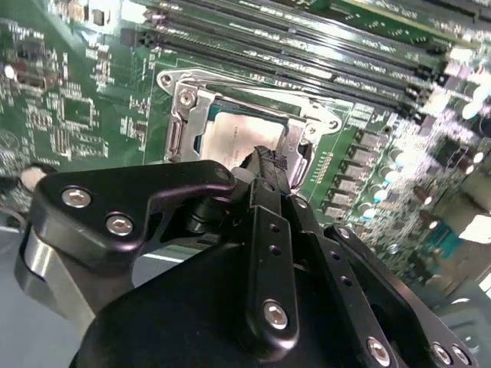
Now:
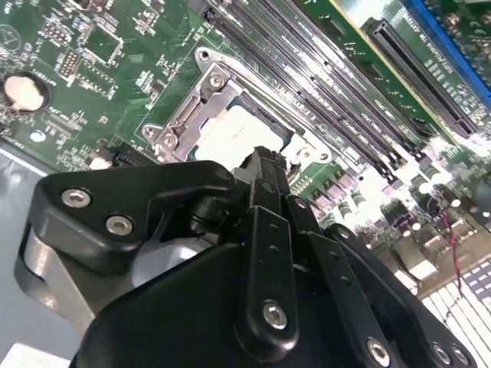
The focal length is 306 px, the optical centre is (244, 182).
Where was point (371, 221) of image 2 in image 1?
[421, 170]
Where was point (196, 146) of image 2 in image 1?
hidden
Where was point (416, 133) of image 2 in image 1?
[429, 55]
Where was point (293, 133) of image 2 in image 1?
[287, 118]
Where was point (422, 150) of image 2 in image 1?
[444, 71]
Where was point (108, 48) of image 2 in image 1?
[84, 112]
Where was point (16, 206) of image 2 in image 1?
hidden
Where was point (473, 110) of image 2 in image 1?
out of view
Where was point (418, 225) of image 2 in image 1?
[481, 155]
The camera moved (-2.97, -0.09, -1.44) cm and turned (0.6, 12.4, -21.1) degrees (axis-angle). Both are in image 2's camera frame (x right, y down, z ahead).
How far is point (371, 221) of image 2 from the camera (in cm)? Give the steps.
Same point in image 1: (421, 170)
Lens distortion: small
Without the rotation = (421, 170) rotated by (-0.6, -12.4, 21.1) degrees = (335, 221)
Parallax in x = 335 - 371 = -36 px
Pixels from centre = 335 - 244 = 91 px
Depth = (focal length × move right - pixels from centre × move ahead) / parallax = (306 × (-2.97) - 91 × (-1.44)) / (-36) = (-908.82 - (-131.04)) / (-36) = -777.78 / (-36) = 21.6 cm
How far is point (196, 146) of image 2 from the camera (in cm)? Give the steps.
Same point in image 1: hidden, so can't triangulate
Depth ≈ 18.3 cm
